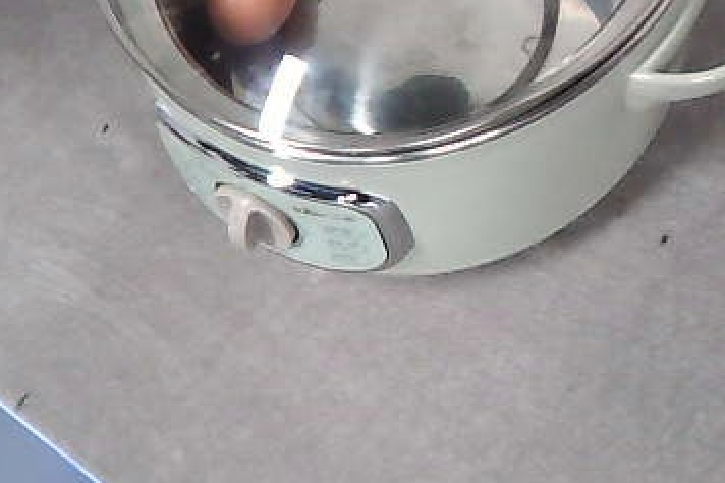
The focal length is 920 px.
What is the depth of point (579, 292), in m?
0.436
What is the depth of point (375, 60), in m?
0.450
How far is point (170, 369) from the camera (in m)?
0.472
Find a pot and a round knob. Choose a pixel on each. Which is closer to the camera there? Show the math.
Pot: at (463, 80), depth ≈ 43.1 cm
Round knob: at (255, 223), depth ≈ 38.0 cm
Compare the depths: 38.0 < 43.1
Answer: round knob
